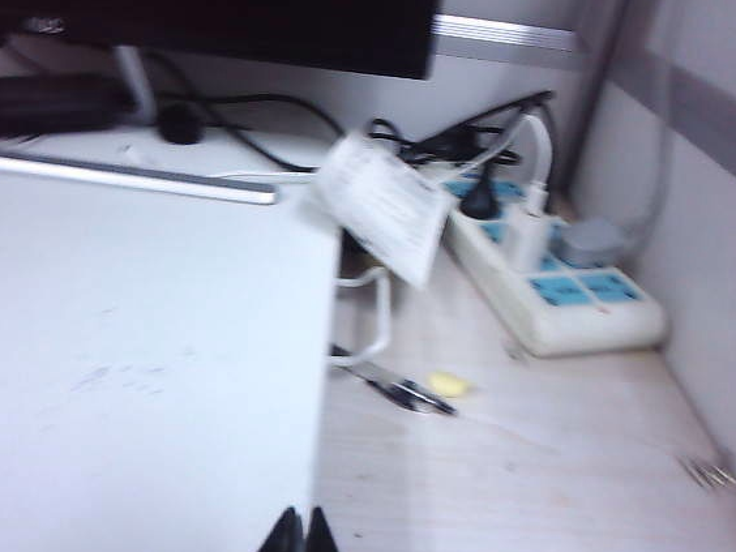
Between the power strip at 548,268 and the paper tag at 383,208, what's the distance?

Best guess: 129 mm.

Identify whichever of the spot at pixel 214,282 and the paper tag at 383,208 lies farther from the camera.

The paper tag at 383,208, it's more distant.

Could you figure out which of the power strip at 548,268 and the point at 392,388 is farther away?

The power strip, I'd say.

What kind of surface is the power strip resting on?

A light wood-look desktop

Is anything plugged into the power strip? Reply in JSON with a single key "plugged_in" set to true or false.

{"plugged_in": true}

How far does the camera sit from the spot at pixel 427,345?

About 404 mm.

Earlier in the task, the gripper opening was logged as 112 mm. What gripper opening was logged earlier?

The gripper opening was logged as 112 mm.

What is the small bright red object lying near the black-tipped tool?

It's yellow, not red; a small lump.

